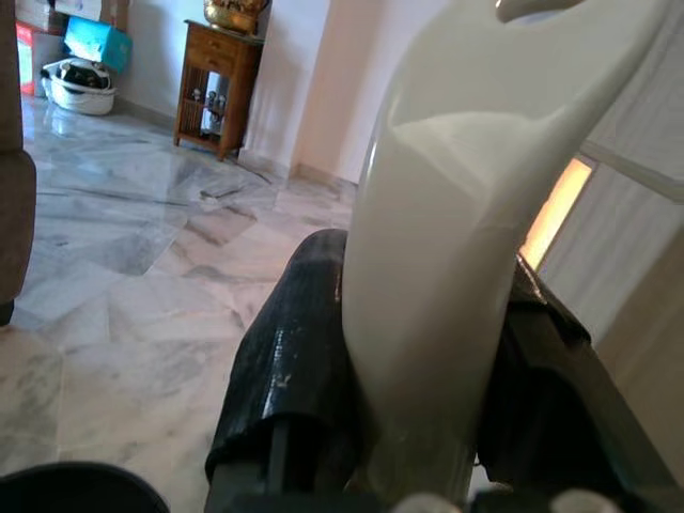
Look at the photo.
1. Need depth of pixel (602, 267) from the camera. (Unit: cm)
80.8 cm, roughly.
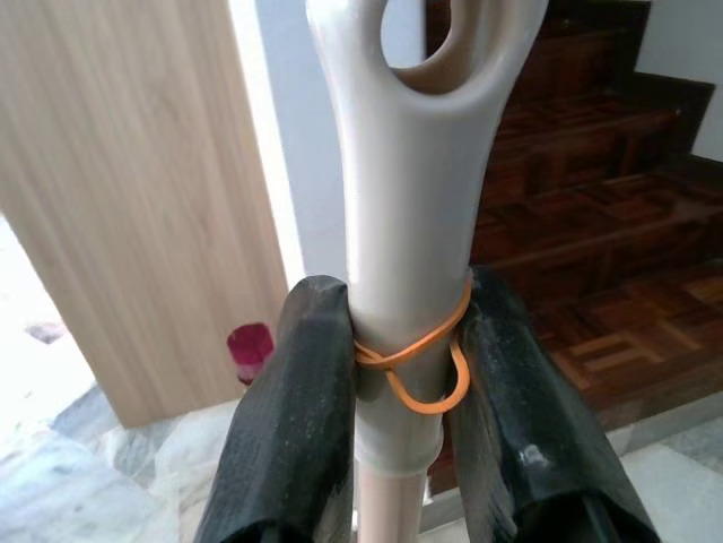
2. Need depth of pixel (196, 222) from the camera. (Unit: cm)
93.0 cm, roughly.
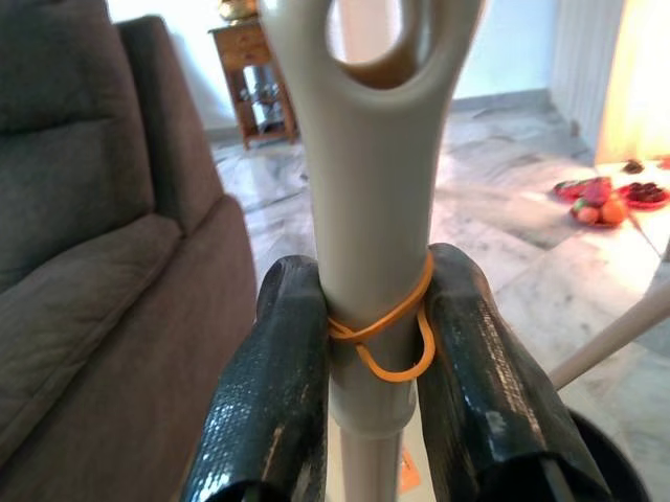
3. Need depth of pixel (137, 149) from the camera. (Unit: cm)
81.8 cm, roughly.
